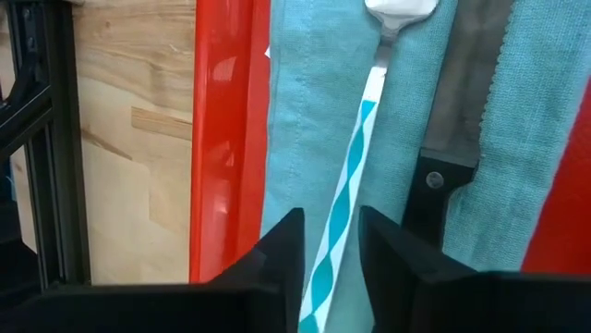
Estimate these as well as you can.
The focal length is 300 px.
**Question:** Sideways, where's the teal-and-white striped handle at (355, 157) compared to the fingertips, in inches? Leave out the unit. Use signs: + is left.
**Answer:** -0.5

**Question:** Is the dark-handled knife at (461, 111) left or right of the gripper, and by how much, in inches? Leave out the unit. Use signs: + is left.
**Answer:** -1.9

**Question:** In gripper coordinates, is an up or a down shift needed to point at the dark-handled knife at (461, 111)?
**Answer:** up

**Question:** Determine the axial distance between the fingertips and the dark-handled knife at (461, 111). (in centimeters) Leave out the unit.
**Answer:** 1.2

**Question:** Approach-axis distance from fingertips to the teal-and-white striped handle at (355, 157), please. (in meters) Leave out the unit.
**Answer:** 0.024

